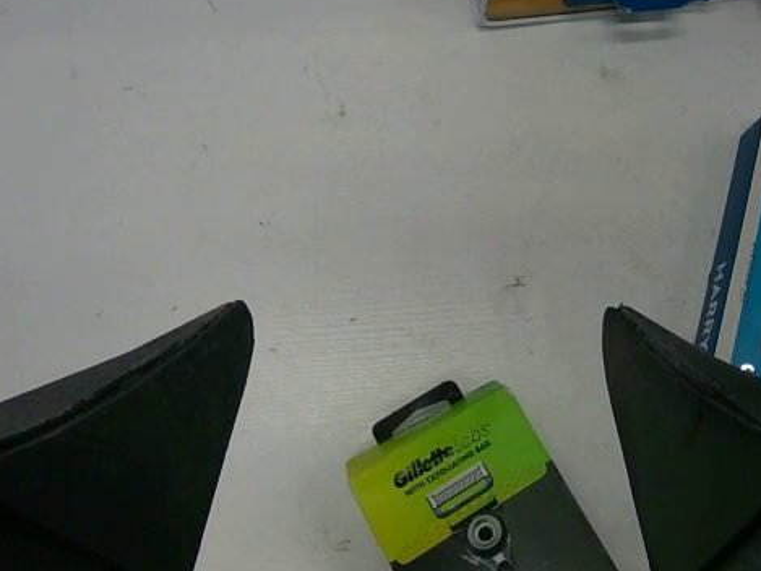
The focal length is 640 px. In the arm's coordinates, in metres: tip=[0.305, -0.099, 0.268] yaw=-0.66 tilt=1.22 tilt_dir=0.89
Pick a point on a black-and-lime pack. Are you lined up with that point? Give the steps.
Black-and-lime pack: at (481, 528)
Going straight down, the gripper lands at: (427, 401)
Offset right in the picture ~ 0.029 m
Offset up in the picture ~ -0.064 m
Picture right, in the arm's axes = (cos(yaw), sin(yaw)) = (cos(-0.66), sin(-0.66)) = (0.790, -0.613)
Picture up, in the arm's axes = (-sin(yaw), cos(yaw)) = (0.613, 0.790)
Move = offset right * picture right + offset up * picture up = 0.029 * (0.790, -0.613) + (-0.064) * (0.613, 0.790) = (-0.016, -0.068) m
Goal = tip + move = (0.305, -0.099) + (-0.016, -0.068) = (0.289, -0.167) m
Length of the move = sqrt((-0.016)**2 + (-0.068)**2) = 0.070 m
Lined up (within 0.02 m)? 0.070 >= 0.02, so no
